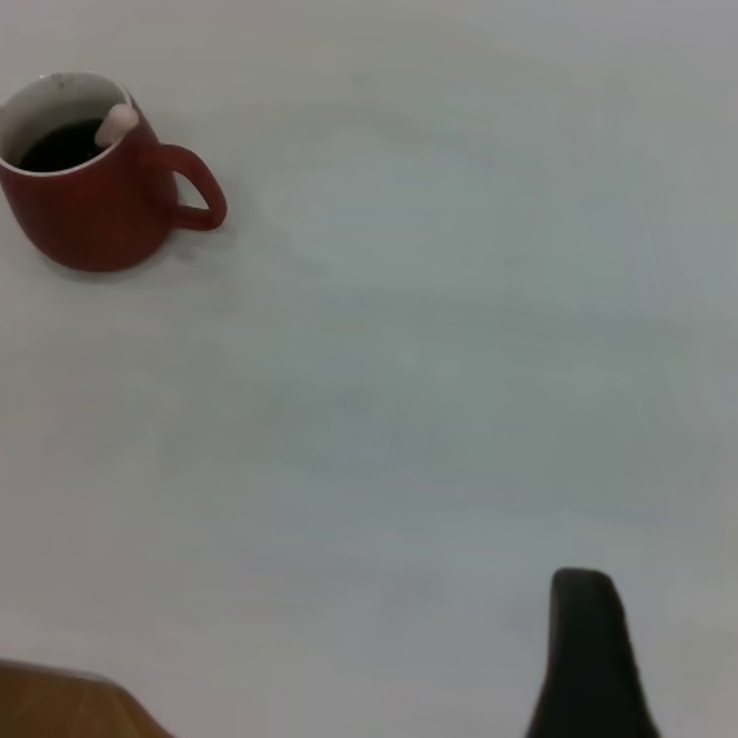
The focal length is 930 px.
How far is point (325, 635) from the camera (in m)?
0.477
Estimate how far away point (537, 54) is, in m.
0.684
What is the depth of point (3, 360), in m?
0.560
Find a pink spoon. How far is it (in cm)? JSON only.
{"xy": [122, 122], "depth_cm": 52.3}
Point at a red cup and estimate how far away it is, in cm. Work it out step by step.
Position in the image: (88, 206)
Opposite edges: (13, 210), (156, 138)
Size in pixels = sqrt((156 - 13)^2 + (210 - 138)^2) = 160 px
Actual size ≈ 9.6 cm
Depth = focal length * actual size / size in pixels = 930 * 9.6 / 160 = 55.8 cm
